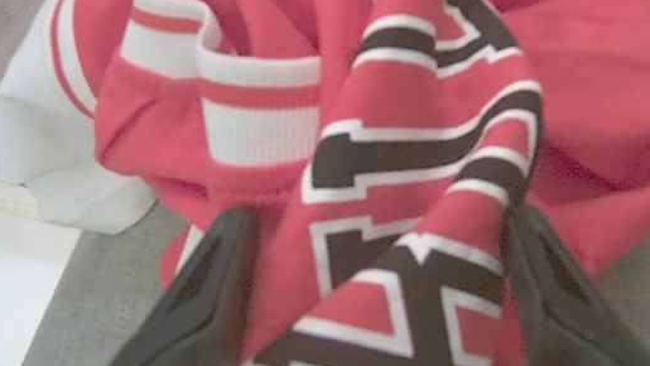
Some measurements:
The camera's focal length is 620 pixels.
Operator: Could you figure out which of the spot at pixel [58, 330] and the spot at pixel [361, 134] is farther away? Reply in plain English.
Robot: Given the spot at pixel [58, 330] and the spot at pixel [361, 134], the farther one from the lens is the spot at pixel [58, 330].
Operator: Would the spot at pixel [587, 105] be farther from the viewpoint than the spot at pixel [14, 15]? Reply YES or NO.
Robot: NO
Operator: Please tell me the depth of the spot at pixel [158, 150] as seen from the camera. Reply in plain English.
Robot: In this image, the depth of the spot at pixel [158, 150] is roughly 14.1 cm.
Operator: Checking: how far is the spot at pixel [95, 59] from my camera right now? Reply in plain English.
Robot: The depth of the spot at pixel [95, 59] is 15.5 cm.
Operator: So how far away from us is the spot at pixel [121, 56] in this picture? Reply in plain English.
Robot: The range from the camera to the spot at pixel [121, 56] is 14.3 cm.
